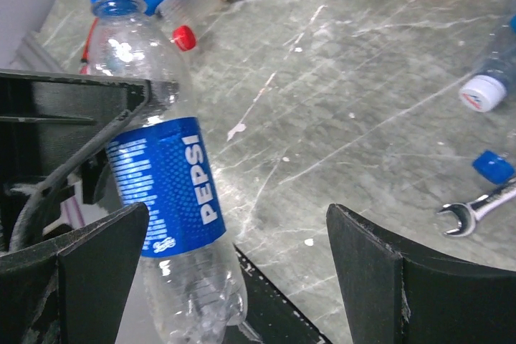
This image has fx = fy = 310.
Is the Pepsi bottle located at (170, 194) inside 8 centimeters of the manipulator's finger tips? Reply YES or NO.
YES
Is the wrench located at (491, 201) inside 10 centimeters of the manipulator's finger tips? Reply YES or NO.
NO
